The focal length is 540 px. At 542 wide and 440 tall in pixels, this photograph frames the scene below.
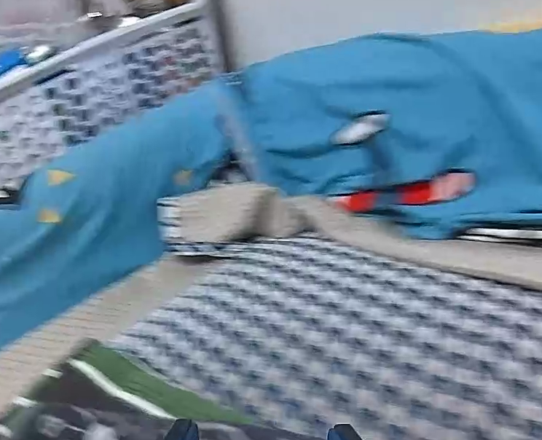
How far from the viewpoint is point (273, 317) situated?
0.432 m

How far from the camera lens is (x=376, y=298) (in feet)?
1.355

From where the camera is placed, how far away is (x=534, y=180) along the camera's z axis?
37.3cm

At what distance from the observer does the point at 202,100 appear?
2.017ft

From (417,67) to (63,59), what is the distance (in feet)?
1.308

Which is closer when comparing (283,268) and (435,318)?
(435,318)

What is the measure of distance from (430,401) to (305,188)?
32.4 cm

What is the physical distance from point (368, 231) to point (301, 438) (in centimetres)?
26.2

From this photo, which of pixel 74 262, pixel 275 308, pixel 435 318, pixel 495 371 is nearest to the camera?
pixel 495 371

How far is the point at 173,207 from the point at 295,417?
30.2 cm

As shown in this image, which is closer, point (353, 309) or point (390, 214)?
point (353, 309)

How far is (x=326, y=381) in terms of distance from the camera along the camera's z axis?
0.348 meters

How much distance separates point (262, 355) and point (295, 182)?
0.250m

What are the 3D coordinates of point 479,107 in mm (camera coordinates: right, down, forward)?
(162, -93, 402)

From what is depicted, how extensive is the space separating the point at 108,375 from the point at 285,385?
4.99 inches

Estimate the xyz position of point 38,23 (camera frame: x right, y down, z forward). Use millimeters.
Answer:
(-278, -250, 596)

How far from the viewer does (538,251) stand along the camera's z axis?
0.363m

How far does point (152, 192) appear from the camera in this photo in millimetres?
566

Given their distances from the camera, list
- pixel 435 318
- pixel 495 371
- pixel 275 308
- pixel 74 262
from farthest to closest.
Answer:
pixel 74 262
pixel 275 308
pixel 435 318
pixel 495 371

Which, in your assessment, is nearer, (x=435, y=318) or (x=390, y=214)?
(x=435, y=318)

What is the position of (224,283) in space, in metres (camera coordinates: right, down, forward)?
(-0.043, 0.059, 0.510)

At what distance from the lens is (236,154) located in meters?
0.611

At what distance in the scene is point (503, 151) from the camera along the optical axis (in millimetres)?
394
